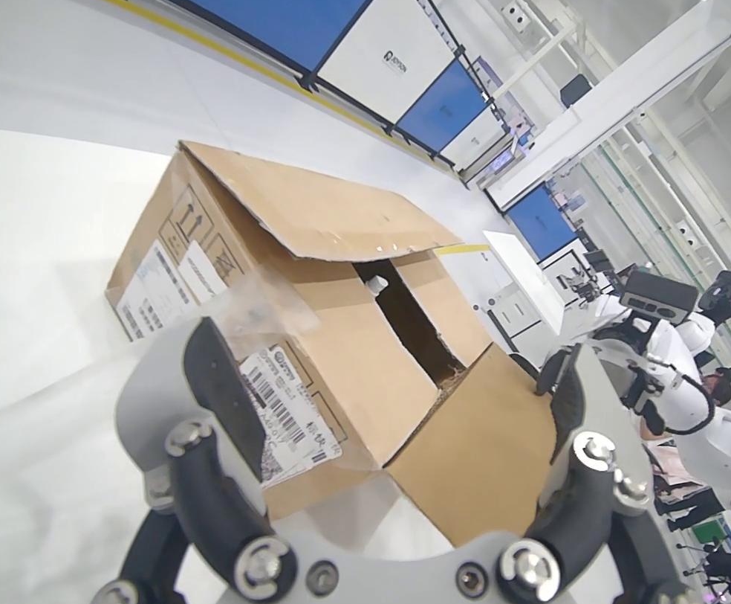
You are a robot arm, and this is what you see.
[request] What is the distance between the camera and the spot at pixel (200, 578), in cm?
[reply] 24.1 centimeters.
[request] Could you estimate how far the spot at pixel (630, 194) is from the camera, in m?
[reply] 5.302 meters.
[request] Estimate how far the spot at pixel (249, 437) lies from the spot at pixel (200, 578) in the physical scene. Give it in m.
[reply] 0.227 meters.
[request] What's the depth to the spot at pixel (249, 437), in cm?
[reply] 10.2 centimeters.
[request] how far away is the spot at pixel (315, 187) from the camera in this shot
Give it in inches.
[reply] 12.0 inches.
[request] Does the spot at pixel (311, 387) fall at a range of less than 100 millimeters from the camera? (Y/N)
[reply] N.
